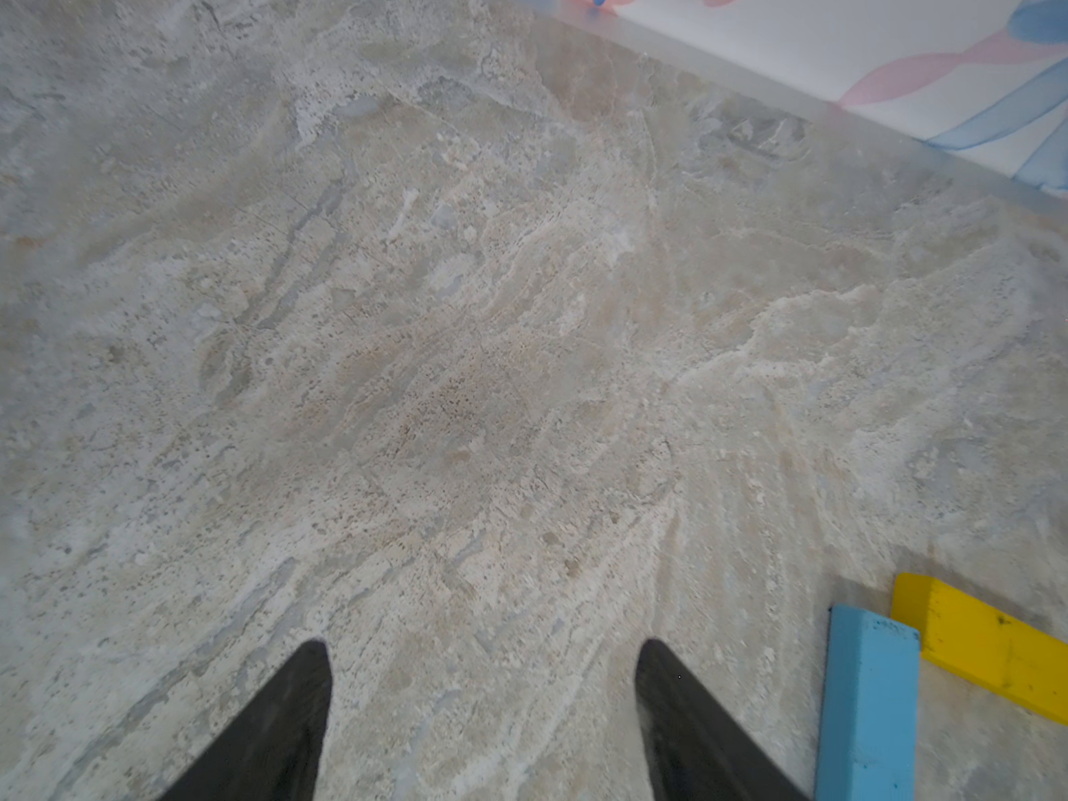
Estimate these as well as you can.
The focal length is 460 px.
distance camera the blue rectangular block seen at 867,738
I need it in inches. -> It's 7.0 inches away.
